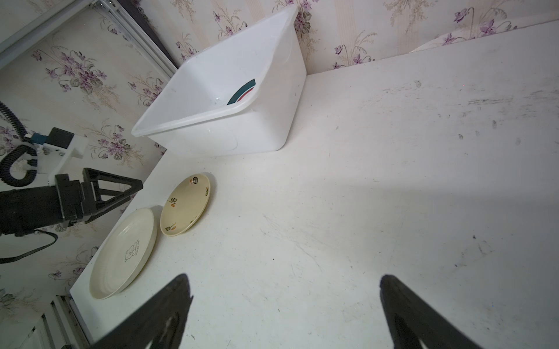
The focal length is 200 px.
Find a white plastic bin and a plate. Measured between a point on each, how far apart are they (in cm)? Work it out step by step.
White plastic bin: at (251, 70), depth: about 60.9 cm
Plate: at (123, 255), depth: about 49.2 cm
Difference in the image plane: about 57.7 cm
Depth difference = 60.9 - 49.2 = 11.7 cm
Distance = sqrt(difference in the image plane^2 + depth difference^2) = sqrt(57.7^2 + 11.7^2) = 58.9 cm
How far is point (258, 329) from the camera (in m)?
0.267
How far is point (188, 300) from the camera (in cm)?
9.5
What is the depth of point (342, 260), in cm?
26.4
